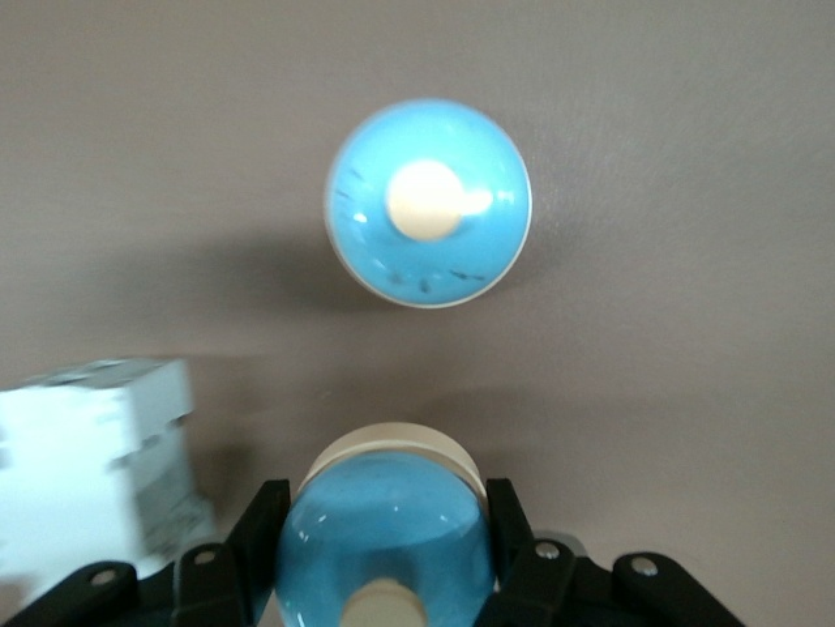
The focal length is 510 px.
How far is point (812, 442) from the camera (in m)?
0.176
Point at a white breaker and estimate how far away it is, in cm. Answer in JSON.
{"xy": [98, 459], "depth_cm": 15.3}
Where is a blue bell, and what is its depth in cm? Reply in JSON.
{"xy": [386, 547], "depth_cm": 11.9}
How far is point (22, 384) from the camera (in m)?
0.157
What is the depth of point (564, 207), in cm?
16.6
